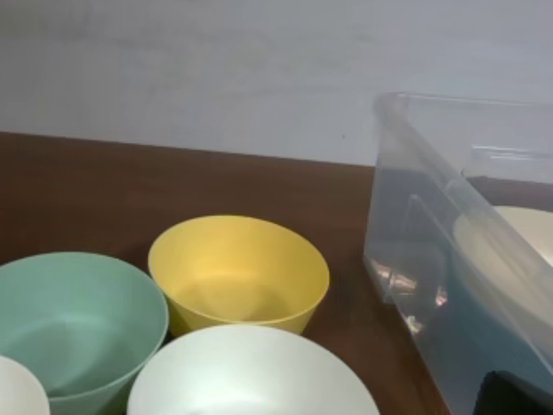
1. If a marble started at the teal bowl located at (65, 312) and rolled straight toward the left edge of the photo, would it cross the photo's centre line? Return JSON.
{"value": "no"}
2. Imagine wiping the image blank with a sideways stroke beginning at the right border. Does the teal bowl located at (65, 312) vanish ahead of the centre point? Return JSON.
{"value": "no"}
